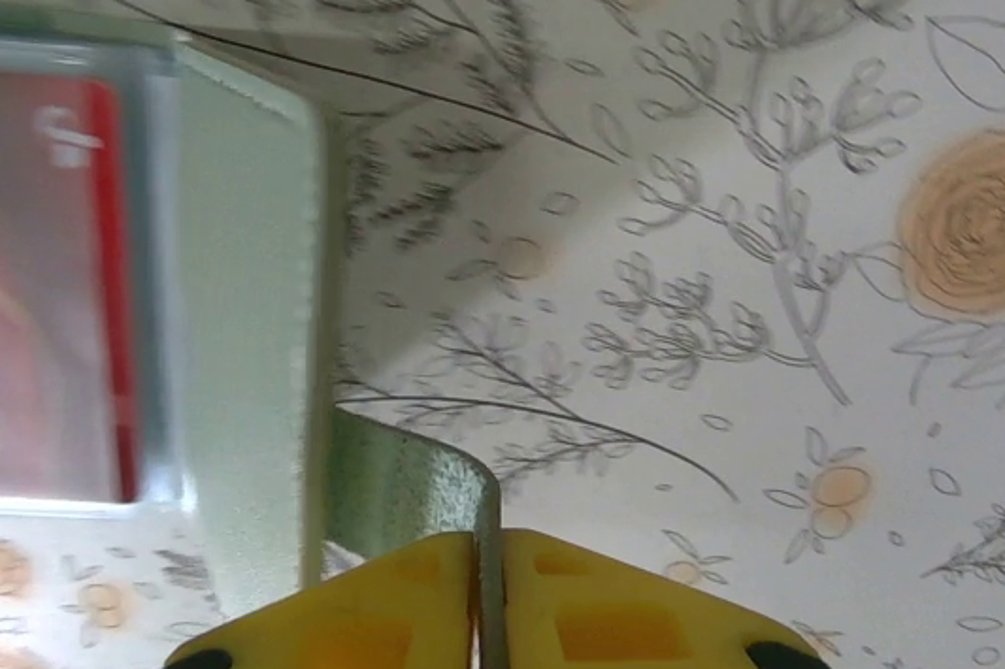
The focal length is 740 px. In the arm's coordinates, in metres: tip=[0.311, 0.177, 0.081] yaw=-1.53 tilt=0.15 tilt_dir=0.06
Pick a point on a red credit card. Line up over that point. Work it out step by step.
Red credit card: at (0, 323)
Where the gripper would land: (481, 363)
Error right in the picture ≈ -0.088 m
Error up in the picture ≈ 0.018 m
Picture right, in the arm's axes = (cos(yaw), sin(yaw)) = (cos(-1.53), sin(-1.53)) = (0.041, -0.999)
Picture up, in the arm's axes = (-sin(yaw), cos(yaw)) = (0.999, 0.041)
Move = error right × picture right + error up × picture up = -0.088 × (0.041, -0.999) + 0.018 × (0.999, 0.041) = (0.014, 0.089) m
New position = tip + move = (0.311, 0.177) + (0.014, 0.089) = (0.325, 0.266) m
Length of the move = √(0.014² + 0.089²) = 0.090 m
Lined up before the move (within 0.02 m)? 0.090 ≥ 0.02, so no
